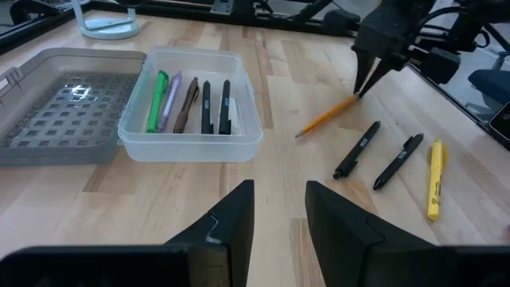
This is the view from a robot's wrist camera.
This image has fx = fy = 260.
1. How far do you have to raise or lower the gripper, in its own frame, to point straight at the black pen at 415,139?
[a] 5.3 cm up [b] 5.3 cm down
b
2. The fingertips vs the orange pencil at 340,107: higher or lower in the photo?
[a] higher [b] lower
b
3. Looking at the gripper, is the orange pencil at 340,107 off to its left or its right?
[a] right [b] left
a
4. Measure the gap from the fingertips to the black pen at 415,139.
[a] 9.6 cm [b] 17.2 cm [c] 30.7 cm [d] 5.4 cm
c
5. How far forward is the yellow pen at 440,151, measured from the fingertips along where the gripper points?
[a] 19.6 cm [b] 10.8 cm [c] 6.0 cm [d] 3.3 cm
a
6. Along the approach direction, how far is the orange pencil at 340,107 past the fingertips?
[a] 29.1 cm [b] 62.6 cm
a
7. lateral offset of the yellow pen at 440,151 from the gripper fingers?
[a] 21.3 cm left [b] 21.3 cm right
b
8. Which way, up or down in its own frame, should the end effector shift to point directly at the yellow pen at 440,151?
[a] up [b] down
b
